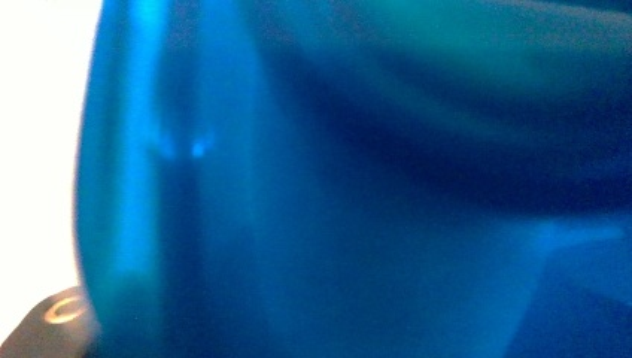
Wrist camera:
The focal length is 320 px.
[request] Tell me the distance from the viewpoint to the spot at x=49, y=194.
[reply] 18.9 centimetres
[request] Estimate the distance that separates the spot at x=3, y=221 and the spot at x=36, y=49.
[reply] 12.7 centimetres
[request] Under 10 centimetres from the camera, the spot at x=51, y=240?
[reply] nope
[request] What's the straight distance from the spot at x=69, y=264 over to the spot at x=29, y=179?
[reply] 6.3 centimetres
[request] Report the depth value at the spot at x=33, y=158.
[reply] 19.8 centimetres
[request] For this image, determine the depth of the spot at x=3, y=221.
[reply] 18.4 centimetres
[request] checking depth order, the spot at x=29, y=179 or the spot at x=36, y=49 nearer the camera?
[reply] the spot at x=29, y=179
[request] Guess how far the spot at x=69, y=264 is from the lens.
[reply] 17.4 centimetres
